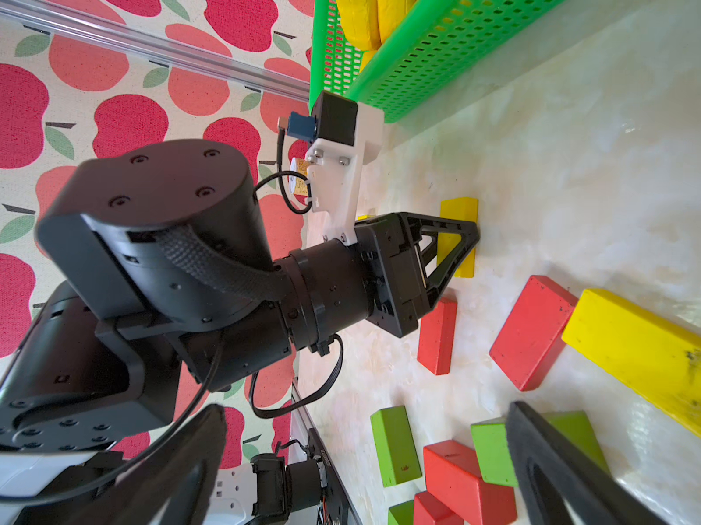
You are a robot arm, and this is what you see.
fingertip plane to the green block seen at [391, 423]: 13.3 centimetres.
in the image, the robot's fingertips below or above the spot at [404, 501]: Above.
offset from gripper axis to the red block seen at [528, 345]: 9.9 centimetres to the right, then 3.8 centimetres down.
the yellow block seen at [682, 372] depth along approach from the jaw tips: 2.3 centimetres.
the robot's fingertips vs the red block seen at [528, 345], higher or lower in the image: Lower.
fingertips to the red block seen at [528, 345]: 12.9 centimetres.
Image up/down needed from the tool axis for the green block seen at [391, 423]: Down.
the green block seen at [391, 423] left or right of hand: Right.
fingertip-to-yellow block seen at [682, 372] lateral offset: 12.7 centimetres to the right.
